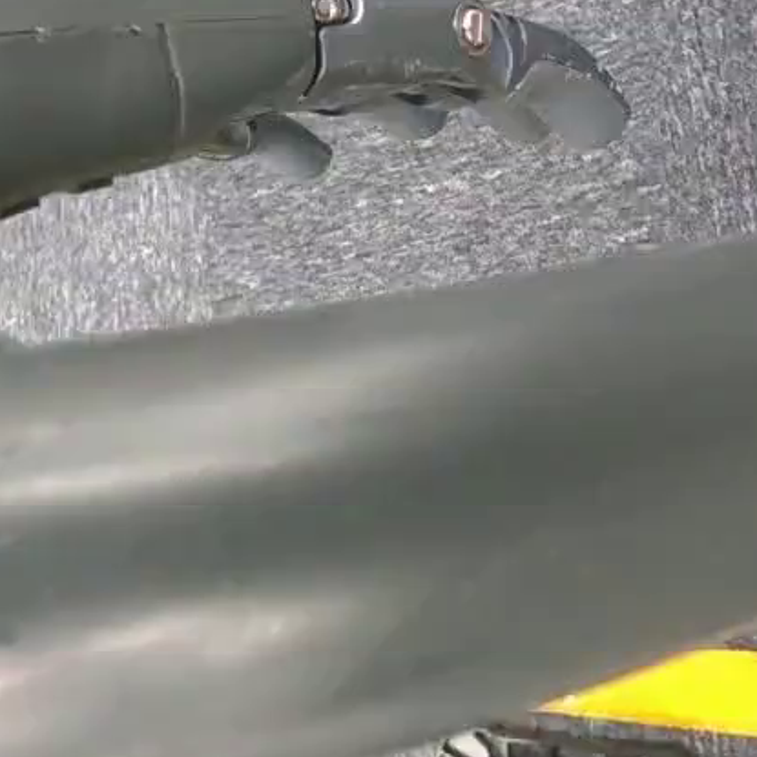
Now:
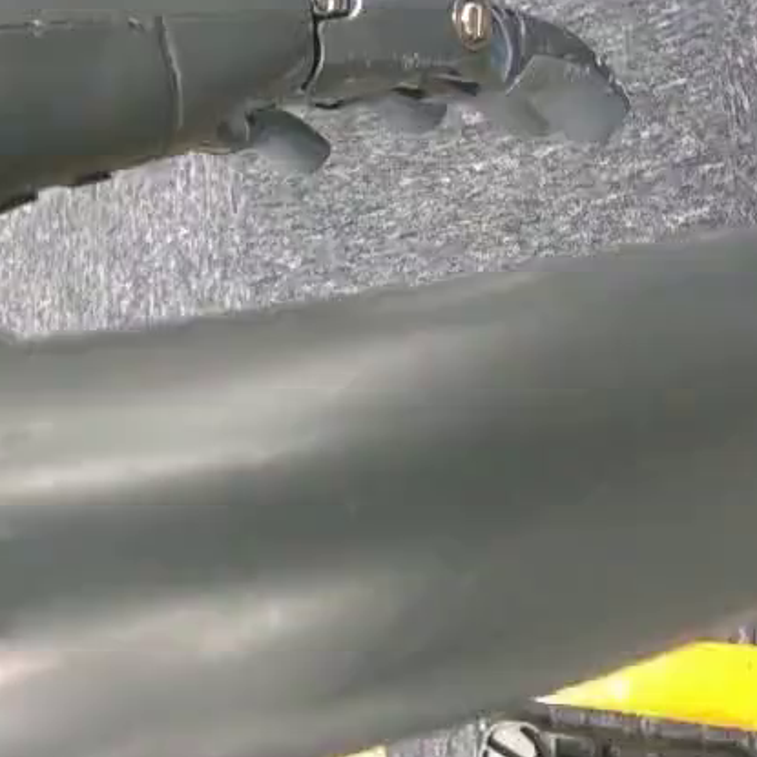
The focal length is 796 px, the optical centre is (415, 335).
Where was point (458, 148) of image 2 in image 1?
[411, 171]
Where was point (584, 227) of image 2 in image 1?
[531, 247]
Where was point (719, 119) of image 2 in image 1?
[656, 143]
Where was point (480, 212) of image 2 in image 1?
[432, 233]
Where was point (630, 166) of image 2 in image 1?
[573, 188]
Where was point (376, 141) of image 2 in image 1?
[332, 163]
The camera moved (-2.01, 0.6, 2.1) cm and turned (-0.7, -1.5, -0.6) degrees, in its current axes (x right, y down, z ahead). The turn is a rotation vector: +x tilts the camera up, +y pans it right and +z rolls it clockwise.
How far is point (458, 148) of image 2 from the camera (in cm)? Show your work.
In image 1: (411, 171)
Lens distortion: small
Without the rotation = (411, 171) rotated by (0.7, 1.5, 0.6) degrees = (434, 161)
Disparity in x = 434 - 458 = -24 px
Pixels from centre = 434 - 415 = 19 px
Depth = (focal length * move right - pixels from centre * move ahead) / disparity = (796 * (-2.01) - 19 * 2.1) / (-24) = (-1599.96 - 39.9) / (-24) = -1639.86 / (-24) = 68.3 cm
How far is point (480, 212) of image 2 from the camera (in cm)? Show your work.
In image 1: (432, 233)
Lens distortion: small
Without the rotation = (432, 233) rotated by (0.7, 1.5, 0.6) degrees = (454, 223)
Disparity in x = 454 - 480 = -26 px
Pixels from centre = 454 - 415 = 39 px
Depth = (focal length * move right - pixels from centre * move ahead) / disparity = (796 * (-2.01) - 39 * 2.1) / (-26) = (-1599.96 - 81.9) / (-26) = -1681.86 / (-26) = 64.7 cm
